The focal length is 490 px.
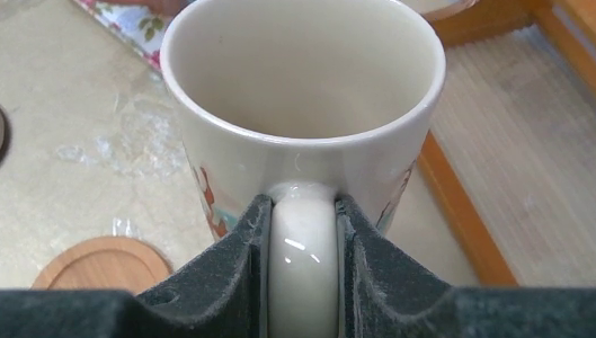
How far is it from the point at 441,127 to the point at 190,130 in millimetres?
275

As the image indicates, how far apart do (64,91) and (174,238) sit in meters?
0.154

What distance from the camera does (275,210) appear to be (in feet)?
0.441

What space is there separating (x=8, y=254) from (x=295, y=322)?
27.6cm

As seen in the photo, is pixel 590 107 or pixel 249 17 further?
pixel 590 107

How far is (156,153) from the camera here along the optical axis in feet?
1.175

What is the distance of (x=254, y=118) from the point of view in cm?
21.0

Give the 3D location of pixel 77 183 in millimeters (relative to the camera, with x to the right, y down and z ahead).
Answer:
(-154, 10, 344)

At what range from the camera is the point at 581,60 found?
1.304 ft

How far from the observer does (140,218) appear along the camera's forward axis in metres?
0.334

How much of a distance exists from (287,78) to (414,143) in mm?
76

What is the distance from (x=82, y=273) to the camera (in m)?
0.309

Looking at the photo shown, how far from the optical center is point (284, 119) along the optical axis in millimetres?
217

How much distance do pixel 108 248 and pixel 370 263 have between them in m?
0.264

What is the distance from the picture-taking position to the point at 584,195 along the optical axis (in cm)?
35.5

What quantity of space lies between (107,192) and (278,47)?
0.201 metres

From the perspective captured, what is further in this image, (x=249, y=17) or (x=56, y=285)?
(x=56, y=285)

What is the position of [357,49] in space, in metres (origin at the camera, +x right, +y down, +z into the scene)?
(0.023, -0.047, 0.191)

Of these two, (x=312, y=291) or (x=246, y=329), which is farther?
(x=312, y=291)

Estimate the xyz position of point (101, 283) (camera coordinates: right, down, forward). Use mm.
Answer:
(-121, 71, 307)

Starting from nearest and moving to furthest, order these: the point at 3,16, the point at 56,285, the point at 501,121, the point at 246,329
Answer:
the point at 246,329 < the point at 56,285 < the point at 501,121 < the point at 3,16

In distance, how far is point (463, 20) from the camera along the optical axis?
39.4cm

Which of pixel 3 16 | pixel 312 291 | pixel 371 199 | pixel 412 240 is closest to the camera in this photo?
pixel 312 291
